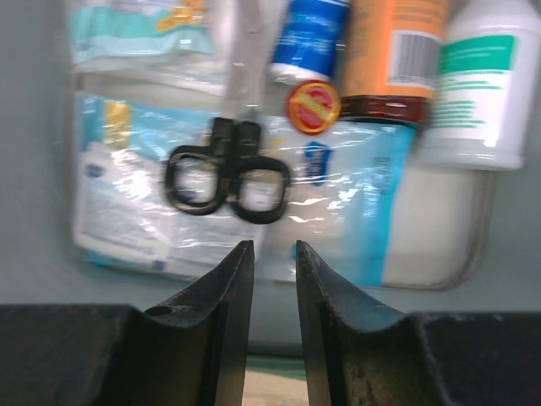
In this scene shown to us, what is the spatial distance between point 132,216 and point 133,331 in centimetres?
15.1

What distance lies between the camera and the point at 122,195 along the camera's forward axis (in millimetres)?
171

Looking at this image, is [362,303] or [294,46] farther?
[294,46]

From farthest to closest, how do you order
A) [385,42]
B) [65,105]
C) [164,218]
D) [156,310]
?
[65,105]
[164,218]
[385,42]
[156,310]

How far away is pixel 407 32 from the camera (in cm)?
14.1

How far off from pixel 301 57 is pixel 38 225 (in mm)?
183

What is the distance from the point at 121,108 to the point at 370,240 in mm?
146

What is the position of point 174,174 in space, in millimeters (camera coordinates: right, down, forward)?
(-47, -14, 167)

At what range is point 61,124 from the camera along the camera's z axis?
0.198 meters

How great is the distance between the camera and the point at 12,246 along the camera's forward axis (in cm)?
20.9

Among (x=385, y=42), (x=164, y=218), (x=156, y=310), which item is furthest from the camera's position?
(x=164, y=218)

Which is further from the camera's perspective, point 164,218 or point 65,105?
point 65,105

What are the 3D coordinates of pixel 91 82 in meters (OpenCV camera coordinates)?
(-0.098, -0.066, 0.185)

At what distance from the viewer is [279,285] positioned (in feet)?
0.658

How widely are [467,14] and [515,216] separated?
9.9 centimetres

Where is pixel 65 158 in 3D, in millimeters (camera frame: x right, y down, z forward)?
(-121, -26, 199)

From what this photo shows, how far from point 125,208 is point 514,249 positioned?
0.654 feet

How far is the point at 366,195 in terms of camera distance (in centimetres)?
17.9

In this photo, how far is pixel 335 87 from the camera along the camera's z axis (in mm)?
163

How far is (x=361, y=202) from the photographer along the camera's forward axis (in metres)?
0.179

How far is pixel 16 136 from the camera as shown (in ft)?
0.658

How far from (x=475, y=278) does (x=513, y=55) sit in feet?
0.374

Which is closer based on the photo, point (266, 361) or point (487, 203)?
point (487, 203)
